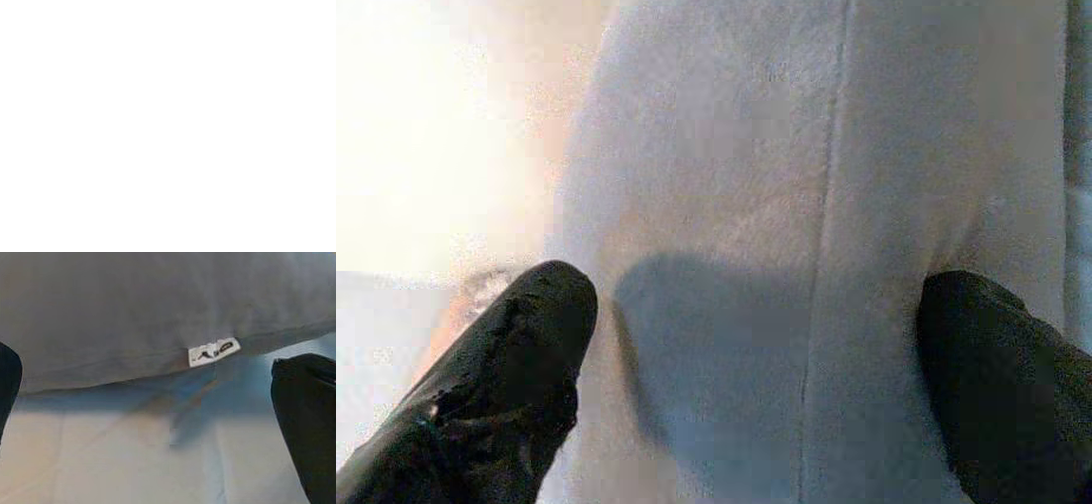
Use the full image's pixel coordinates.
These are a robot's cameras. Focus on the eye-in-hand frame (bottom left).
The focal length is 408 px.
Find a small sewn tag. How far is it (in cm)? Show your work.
Pixel: (215, 350)
Edges: (189, 359), (239, 344)
Size in pixels = √((239 - 189)² + (359 - 344)²) = 52 px
Physical size ≈ 3.0 cm
Distance from the camera = focal length · physical size / size in pixels = 408 · 3.0 / 52 = 23.5 cm
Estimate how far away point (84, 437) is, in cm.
29.3
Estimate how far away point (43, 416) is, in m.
0.302
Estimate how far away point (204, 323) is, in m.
0.233
